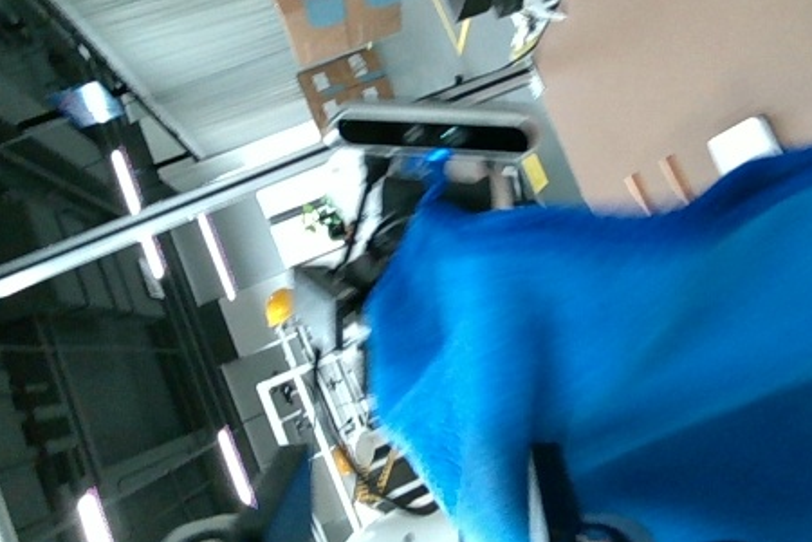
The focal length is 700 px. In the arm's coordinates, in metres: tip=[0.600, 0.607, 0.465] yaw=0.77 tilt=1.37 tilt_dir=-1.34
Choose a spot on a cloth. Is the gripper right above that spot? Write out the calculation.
Cloth: at (688, 345)
Going straight down, the gripper lands at: (456, 460)
Gap right in the picture ~ 0.000 m
Gap up in the picture ~ 0.016 m
Picture right, in the arm's axes = (cos(yaw), sin(yaw)) = (cos(0.77), sin(0.77)) = (0.718, 0.696)
Picture up, in the arm's axes = (-sin(yaw), cos(yaw)) = (-0.696, 0.718)
Move = gap right * picture right + gap up * picture up = 0.000 * (0.718, 0.696) + 0.016 * (-0.696, 0.718) = (-0.011, 0.011) m
New position = tip + move = (0.600, 0.607) + (-0.011, 0.011) = (0.589, 0.618) m
Length of the move = sqrt((-0.011)**2 + 0.011**2) = 0.016 m
Lined up (within 0.02 m)? 0.016 < 0.02, so yes
